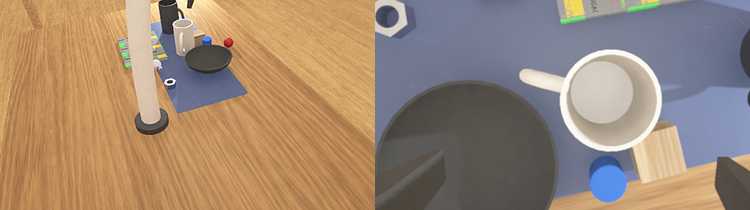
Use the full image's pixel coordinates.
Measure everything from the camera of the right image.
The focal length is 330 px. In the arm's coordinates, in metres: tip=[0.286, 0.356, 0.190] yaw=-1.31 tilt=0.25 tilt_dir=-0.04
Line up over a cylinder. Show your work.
Cylinder: pixel (607, 178)
Spot straight below the gripper: (581, 112)
Offset right in the image ≈ 0.025 m
Offset up in the image ≈ -0.054 m
Image right, in the arm's axes = (cos(yaw), sin(yaw)) = (cos(-1.31), sin(-1.31)) = (0.258, -0.966)
Image up, in the arm's axes = (-sin(yaw), cos(yaw)) = (0.966, 0.258)
Move = offset right × image right + offset up × image up = 0.025 × (0.258, -0.966) + (-0.054) × (0.966, 0.258) = (-0.046, -0.038) m
Goal = tip + move = (0.286, 0.356) + (-0.046, -0.038) = (0.240, 0.318) m
Length of the move = √((-0.046)² + (-0.038)²) = 0.060 m
Lined up already (within 0.02 m)? 0.060 ≥ 0.02, so no
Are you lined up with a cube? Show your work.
Cube: pixel (658, 153)
Spot straight below the gripper: (581, 112)
Offset right in the image ≈ 0.067 m
Offset up in the image ≈ -0.030 m
Image right, in the arm's axes = (cos(yaw), sin(yaw)) = (cos(-1.31), sin(-1.31)) = (0.258, -0.966)
Image up, in the arm's axes = (-sin(yaw), cos(yaw)) = (0.966, 0.258)
Move = offset right × image right + offset up × image up = 0.067 × (0.258, -0.966) + (-0.030) × (0.966, 0.258) = (-0.012, -0.072) m
Goal = tip + move = (0.286, 0.356) + (-0.012, -0.072) = (0.274, 0.284) m
Length of the move = √((-0.012)² + (-0.072)²) = 0.073 m
Lined up (within 0.02 m)? 0.073 ≥ 0.02, so no
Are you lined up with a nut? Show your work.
Nut: pixel (381, 16)
Spot straight below the gripper: (581, 112)
Offset right in the image ≈ -0.185 m
Offset up in the image ≈ 0.087 m
Image right, in the arm's axes = (cos(yaw), sin(yaw)) = (cos(-1.31), sin(-1.31)) = (0.258, -0.966)
Image up, in the arm's axes = (-sin(yaw), cos(yaw)) = (0.966, 0.258)
Move = offset right × image right + offset up × image up = -0.185 × (0.258, -0.966) + 0.087 × (0.966, 0.258) = (0.036, 0.201) m
Goal = tip + move = (0.286, 0.356) + (0.036, 0.201) = (0.322, 0.557) m
Length of the move = √(0.036² + 0.201²) = 0.204 m
Lined up (within 0.02 m)? 0.204 ≥ 0.02, so no
